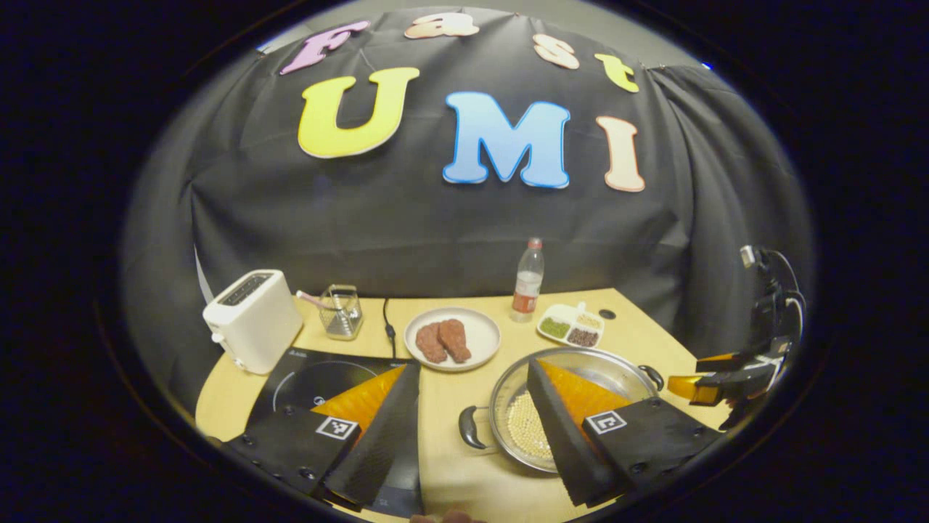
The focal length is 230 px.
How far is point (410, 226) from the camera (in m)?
0.579
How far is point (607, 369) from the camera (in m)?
0.327
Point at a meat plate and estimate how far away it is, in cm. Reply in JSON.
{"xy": [482, 329], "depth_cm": 52.3}
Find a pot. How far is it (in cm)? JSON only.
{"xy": [598, 365], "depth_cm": 34.0}
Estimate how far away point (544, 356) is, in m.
0.371
